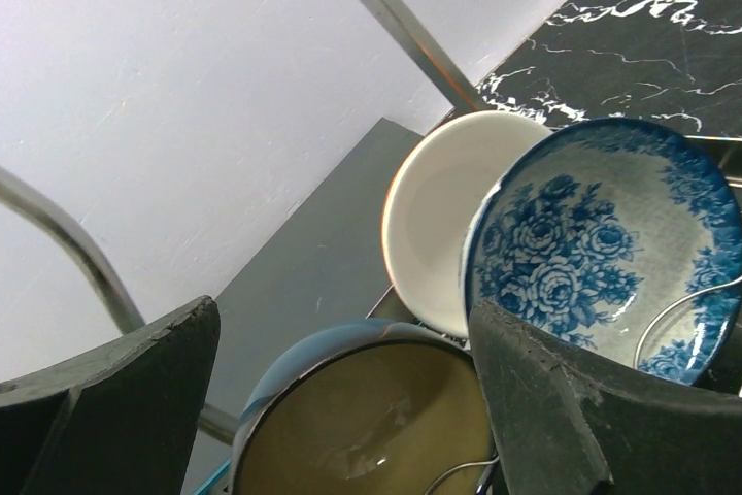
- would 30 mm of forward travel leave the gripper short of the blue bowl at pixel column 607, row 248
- Yes
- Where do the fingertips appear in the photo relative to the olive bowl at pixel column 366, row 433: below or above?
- Above
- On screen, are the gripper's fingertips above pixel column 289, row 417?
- Yes
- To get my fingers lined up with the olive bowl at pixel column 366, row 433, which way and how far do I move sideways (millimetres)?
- Right by 10 mm
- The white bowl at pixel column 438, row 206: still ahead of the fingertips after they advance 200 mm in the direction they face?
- No
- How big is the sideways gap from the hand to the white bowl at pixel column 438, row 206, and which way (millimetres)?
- Right by 49 mm
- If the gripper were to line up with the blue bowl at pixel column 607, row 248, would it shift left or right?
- Right
